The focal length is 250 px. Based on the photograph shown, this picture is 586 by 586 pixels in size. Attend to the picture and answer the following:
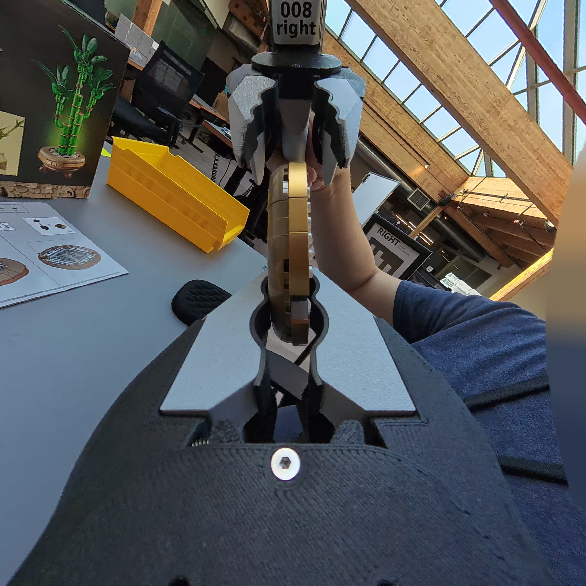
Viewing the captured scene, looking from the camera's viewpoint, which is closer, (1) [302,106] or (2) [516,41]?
(1) [302,106]

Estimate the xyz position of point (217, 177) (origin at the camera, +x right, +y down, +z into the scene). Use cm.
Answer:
(-102.4, -156.8, 334.6)

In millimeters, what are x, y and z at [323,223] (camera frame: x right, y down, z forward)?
(47, -106, 373)

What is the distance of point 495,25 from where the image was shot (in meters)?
4.266

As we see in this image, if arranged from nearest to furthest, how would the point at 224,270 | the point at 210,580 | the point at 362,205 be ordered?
the point at 210,580 → the point at 224,270 → the point at 362,205

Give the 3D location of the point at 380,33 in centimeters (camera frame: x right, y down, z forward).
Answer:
(119.3, -353.3, 334.2)

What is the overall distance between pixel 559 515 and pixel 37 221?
638 millimetres

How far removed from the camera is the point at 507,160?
382.7cm

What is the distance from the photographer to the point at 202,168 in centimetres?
397.0

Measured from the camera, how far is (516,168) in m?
3.862

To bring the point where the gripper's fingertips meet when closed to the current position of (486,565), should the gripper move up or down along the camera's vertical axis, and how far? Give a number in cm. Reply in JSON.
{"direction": "down", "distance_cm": 5.7}

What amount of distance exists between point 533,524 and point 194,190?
847 mm

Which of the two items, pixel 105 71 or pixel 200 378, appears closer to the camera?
pixel 200 378

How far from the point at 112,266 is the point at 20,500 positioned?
0.298 m

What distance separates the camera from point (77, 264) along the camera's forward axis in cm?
35.4

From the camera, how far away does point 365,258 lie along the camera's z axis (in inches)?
16.56

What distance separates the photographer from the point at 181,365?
0.076m

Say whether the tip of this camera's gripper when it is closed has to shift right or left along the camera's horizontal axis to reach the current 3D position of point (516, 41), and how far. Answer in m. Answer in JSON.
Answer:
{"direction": "right", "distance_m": 3.917}

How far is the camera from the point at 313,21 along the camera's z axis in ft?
0.639

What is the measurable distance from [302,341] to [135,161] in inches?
23.92

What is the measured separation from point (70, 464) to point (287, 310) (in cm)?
25.4

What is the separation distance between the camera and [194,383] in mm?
71

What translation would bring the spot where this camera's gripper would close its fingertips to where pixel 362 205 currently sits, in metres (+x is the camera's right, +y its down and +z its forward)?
(0.897, -1.119, 3.022)

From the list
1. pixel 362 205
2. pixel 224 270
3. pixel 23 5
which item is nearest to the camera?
pixel 23 5

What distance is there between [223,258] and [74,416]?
458 millimetres

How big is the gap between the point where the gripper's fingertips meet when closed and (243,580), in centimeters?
12.9

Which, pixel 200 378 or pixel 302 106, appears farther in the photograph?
pixel 302 106
